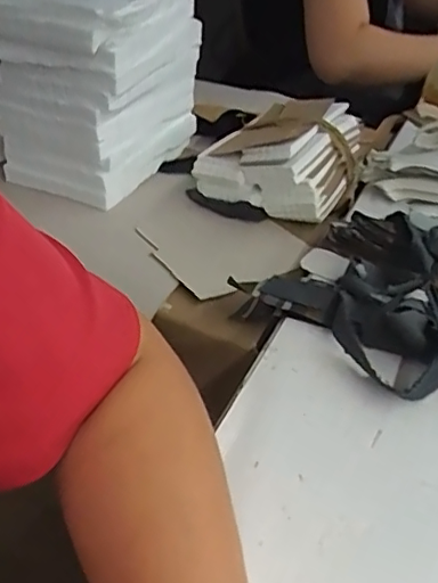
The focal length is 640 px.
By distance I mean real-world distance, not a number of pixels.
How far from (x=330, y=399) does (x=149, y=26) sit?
39.9 centimetres

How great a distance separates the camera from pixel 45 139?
23.33 inches

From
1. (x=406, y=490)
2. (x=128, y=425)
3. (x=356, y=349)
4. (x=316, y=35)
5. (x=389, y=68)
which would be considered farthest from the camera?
(x=316, y=35)

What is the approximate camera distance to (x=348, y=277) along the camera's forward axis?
497 millimetres

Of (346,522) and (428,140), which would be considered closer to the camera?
(346,522)

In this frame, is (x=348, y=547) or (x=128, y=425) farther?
(x=348, y=547)

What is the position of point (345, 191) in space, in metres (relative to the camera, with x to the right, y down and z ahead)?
(0.123, -0.098, 0.640)

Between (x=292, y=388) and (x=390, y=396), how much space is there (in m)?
0.06

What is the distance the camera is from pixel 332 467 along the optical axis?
0.37 m

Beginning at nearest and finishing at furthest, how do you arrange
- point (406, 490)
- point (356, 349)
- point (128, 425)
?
point (128, 425)
point (406, 490)
point (356, 349)

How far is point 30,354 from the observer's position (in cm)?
24.8

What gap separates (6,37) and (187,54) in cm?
19.6

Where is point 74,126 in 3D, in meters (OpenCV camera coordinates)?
(-0.131, -0.149, 0.576)

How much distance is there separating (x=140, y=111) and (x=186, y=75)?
3.58 inches

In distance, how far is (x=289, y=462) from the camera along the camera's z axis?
1.223 ft

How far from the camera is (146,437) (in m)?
0.27

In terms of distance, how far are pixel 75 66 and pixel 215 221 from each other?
19.3 cm

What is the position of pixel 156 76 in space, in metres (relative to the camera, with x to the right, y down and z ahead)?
(-0.059, -0.204, 0.609)

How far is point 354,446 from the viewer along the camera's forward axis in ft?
1.28

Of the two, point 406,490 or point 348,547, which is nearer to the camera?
point 348,547

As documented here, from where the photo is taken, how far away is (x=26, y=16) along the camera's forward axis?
514mm

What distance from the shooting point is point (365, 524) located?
0.35 m

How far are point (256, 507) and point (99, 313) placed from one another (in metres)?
0.14
